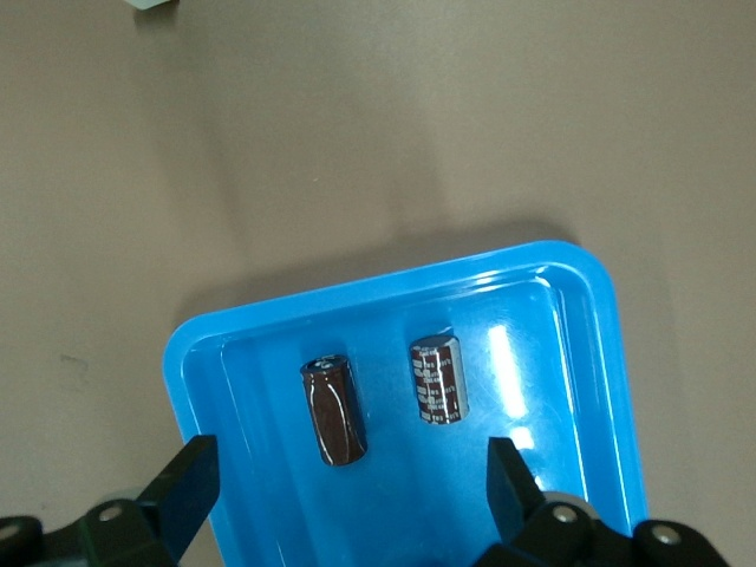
Is the robot's tool lined up with the brown cylindrical capacitor @ <328, 389>, allowing 1 centimetre of error?
(A) No
(B) Yes
A
Determine the left-right offset of the blue tray @ <528, 310> from the fingertips.
(A) 9.9 centimetres left
(B) 9.9 centimetres right
B
how far do the fingers have to go forward to get to the blue tray @ <528, 310>
(A) 11.8 centimetres
(B) 2.5 centimetres
(C) 5.4 centimetres
A
Along the approach direction, how far must the gripper still advance to reach the brown cylindrical capacitor @ <328, 389>?
(A) 10.6 centimetres
(B) 5.5 centimetres
A
Which way, up or down in its own camera frame, should the end effector shift to point directly at the blue tray @ <528, 310>?
(A) down
(B) up
B
